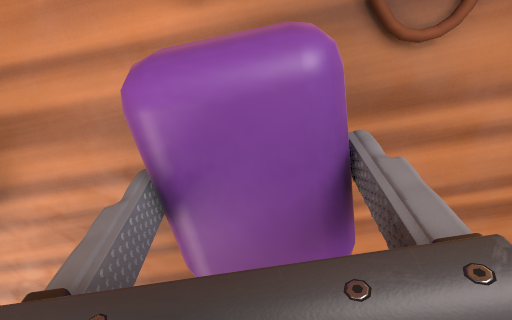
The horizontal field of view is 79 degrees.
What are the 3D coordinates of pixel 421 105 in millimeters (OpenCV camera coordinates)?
(117, -39, 222)

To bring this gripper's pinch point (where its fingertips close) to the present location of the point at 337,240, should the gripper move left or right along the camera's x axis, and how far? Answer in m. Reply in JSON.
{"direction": "right", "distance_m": 0.039}

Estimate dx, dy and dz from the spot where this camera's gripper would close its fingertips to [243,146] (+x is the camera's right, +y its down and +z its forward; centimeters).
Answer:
(-0.3, -0.9, -3.4)

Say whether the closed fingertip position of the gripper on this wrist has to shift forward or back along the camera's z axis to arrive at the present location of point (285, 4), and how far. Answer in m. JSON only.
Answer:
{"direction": "forward", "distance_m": 0.040}

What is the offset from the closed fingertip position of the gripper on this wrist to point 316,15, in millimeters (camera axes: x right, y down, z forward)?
(39, -94, 43)

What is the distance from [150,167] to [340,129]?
7.8 centimetres

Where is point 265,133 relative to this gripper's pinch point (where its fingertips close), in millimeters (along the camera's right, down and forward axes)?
(5, -14, -36)

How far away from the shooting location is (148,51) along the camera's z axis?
0.674 feet

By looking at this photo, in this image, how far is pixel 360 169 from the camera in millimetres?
126

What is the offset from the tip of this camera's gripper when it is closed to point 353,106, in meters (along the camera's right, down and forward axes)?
(0.071, -0.042, 0.070)

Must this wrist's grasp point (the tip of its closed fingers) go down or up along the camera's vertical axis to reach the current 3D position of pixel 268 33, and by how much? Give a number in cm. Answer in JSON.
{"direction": "up", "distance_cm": 5.0}

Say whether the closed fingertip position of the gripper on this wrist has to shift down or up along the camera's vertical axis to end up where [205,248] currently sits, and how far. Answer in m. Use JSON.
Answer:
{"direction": "down", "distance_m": 0.036}

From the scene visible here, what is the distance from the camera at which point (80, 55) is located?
20.7 centimetres

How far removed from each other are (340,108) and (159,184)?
0.259 feet

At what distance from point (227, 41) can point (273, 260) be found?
0.319ft

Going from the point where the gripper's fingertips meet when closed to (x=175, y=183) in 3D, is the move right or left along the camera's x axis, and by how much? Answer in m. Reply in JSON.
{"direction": "left", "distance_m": 0.031}

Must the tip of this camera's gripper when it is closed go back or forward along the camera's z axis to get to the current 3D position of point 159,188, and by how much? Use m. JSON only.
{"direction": "back", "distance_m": 0.020}

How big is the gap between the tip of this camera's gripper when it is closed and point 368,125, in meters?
0.117

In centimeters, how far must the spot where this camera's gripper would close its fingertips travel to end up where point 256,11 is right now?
10.5

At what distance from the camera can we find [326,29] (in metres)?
0.199
